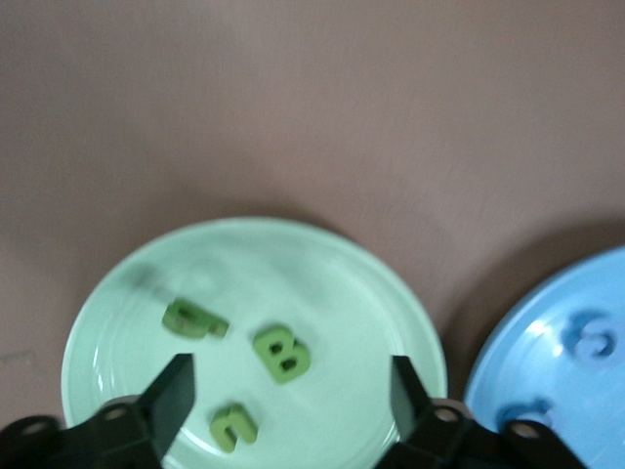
<question>is the pale green plate at [264, 273] down or up from the small green letter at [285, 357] in the photo? one word answer</question>
<answer>Up.</answer>
<question>Is the small green letter narrow enough for fingers limited to a 1.9 inches opening?</question>
<answer>Yep.</answer>
